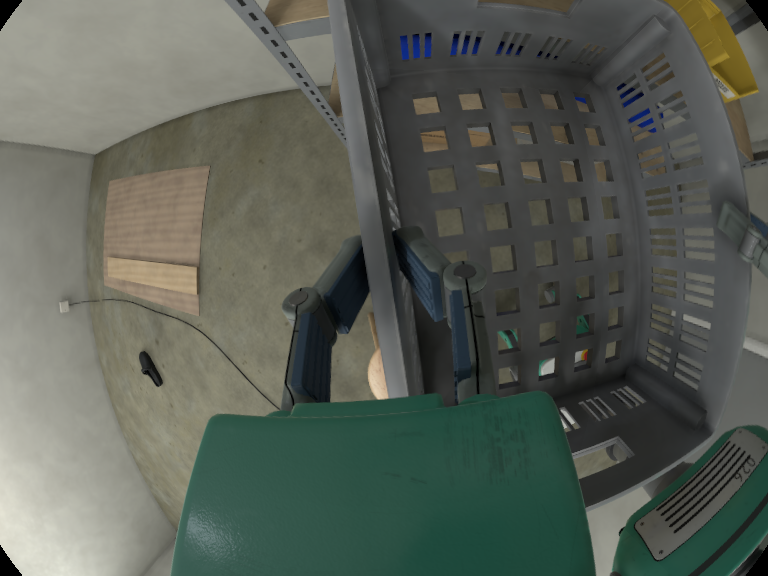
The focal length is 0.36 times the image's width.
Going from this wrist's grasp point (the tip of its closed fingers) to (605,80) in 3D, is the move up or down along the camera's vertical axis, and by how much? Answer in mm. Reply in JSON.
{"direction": "up", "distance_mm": 229}

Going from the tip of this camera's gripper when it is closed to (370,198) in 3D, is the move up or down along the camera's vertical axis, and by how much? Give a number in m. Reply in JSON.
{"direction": "up", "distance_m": 0.023}

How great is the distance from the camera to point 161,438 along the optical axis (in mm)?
1577

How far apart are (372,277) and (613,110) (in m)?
0.357

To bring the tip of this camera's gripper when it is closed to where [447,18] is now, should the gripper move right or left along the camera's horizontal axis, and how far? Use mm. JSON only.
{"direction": "right", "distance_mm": 51}

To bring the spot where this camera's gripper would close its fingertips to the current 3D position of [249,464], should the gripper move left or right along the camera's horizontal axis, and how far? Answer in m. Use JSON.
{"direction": "left", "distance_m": 0.025}

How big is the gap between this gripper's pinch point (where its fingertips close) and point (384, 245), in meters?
0.020

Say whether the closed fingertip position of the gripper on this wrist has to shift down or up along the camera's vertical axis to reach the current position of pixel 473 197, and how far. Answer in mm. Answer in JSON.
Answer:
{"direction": "up", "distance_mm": 75}

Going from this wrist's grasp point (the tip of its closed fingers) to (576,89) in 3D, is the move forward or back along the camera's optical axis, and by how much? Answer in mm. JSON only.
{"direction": "forward", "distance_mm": 83}

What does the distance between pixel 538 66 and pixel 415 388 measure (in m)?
0.345

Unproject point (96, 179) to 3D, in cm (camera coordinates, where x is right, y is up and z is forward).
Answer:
(-242.2, 91.4, 130.8)

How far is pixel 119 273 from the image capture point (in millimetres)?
1341

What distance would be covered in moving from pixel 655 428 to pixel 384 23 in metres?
0.434

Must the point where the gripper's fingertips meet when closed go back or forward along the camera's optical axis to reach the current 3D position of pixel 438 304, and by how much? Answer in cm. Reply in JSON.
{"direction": "back", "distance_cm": 2.6}

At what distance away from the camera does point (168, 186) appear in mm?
1217

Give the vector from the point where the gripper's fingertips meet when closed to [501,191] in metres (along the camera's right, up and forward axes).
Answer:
(0.113, 0.082, 0.117)

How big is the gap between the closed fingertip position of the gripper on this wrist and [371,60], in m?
0.195

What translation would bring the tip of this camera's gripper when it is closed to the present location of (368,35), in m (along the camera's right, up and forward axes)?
(-0.013, 0.181, 0.024)

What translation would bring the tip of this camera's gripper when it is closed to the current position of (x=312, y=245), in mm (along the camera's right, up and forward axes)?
(-312, 173, 1049)

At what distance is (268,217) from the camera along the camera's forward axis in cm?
118.0
